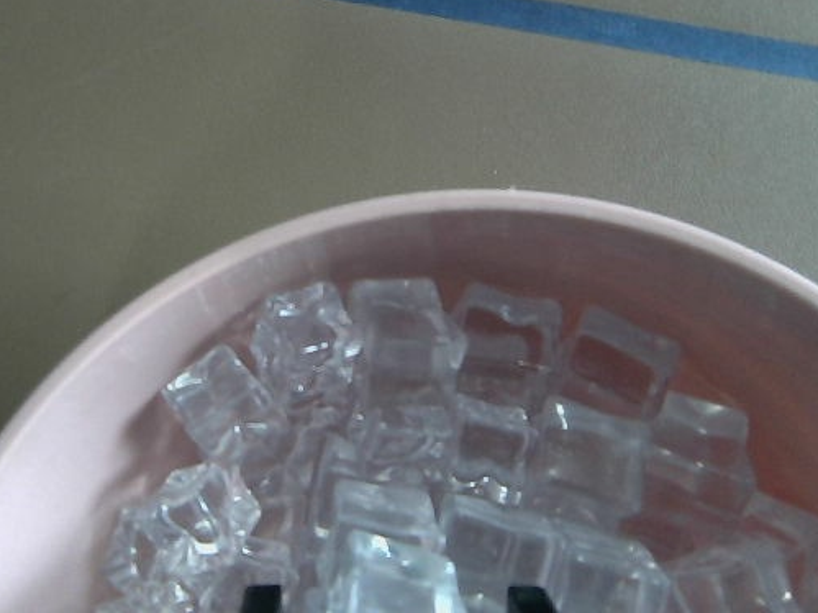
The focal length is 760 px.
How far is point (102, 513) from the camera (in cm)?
17.9
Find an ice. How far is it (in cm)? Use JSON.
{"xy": [615, 366], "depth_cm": 17.5}
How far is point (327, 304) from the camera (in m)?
0.171
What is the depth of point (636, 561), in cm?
16.3
